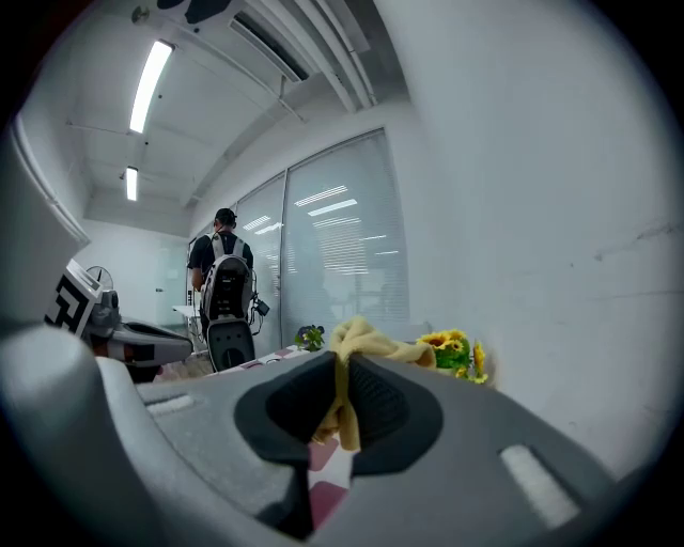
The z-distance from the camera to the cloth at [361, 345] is 10.8 centimetres.
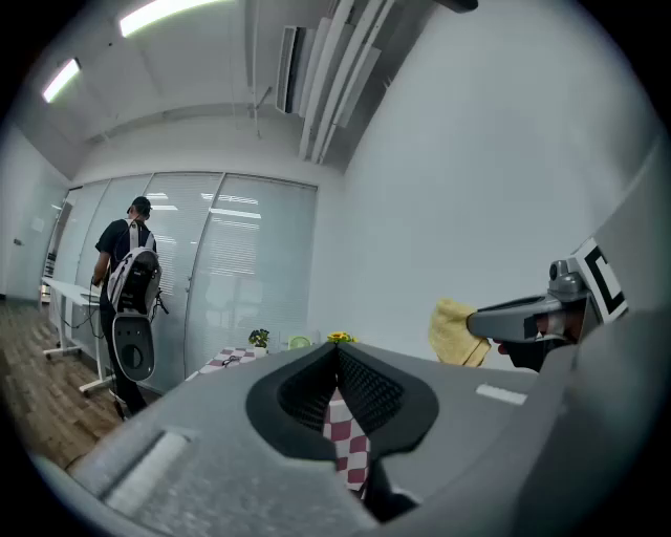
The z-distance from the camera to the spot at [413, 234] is 60.1 centimetres.
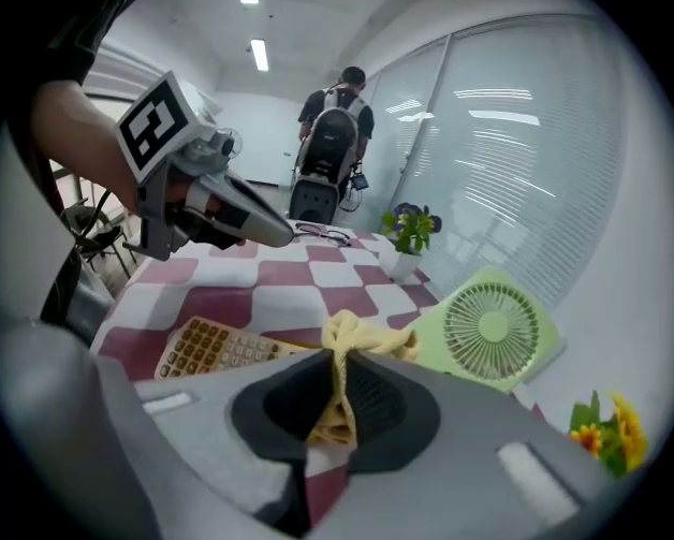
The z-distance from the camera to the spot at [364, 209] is 147.0 centimetres.
